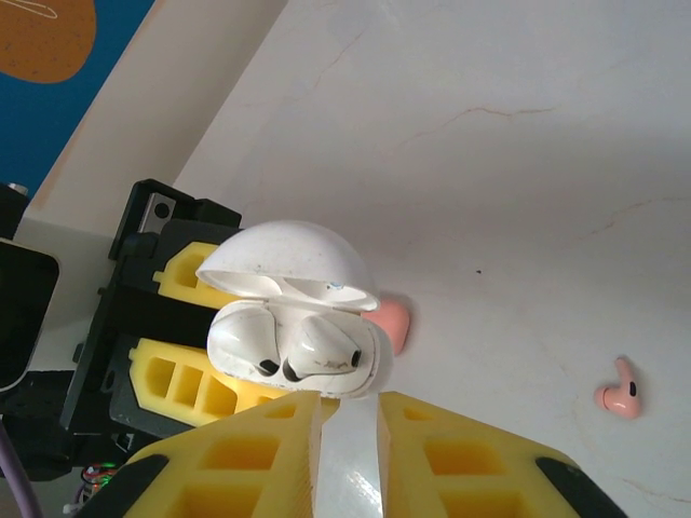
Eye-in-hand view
Seen from the camera, does the tiny pink earbud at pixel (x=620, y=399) appear farther or closer than the charging case at pixel (x=294, y=270)?
farther
Is a rightward move of the tiny pink earbud required to bring it in line with the stationary gripper? Reply YES or NO.
NO
The tiny pink earbud is the destination. Which way should the charging case at pixel (x=294, y=270) be pushed: left or right?
right
